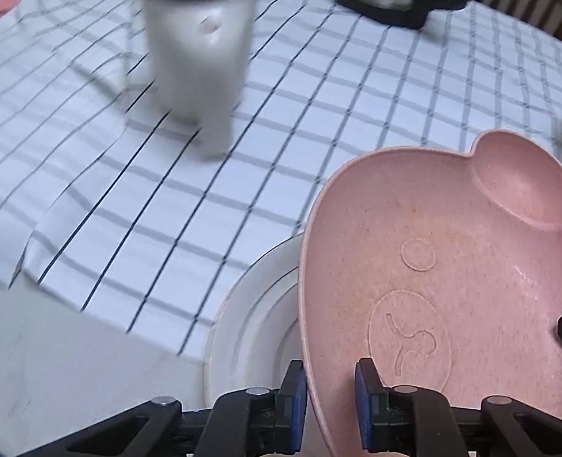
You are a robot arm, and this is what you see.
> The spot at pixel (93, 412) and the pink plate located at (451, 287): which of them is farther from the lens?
The spot at pixel (93, 412)
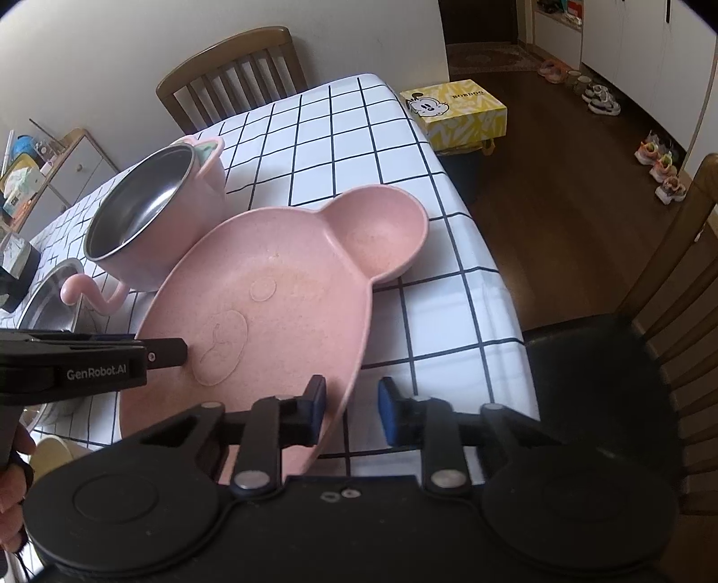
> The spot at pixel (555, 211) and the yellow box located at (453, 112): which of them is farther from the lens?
The spot at pixel (555, 211)
